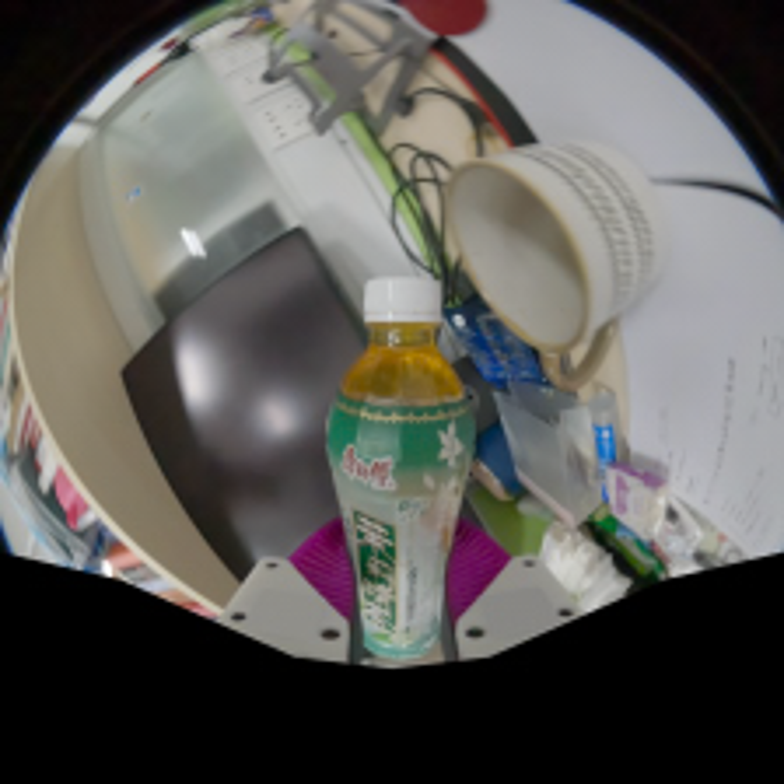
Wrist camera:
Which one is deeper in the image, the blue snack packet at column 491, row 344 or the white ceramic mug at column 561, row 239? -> The blue snack packet.
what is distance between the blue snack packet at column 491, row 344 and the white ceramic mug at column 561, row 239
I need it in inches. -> 6.4 inches.
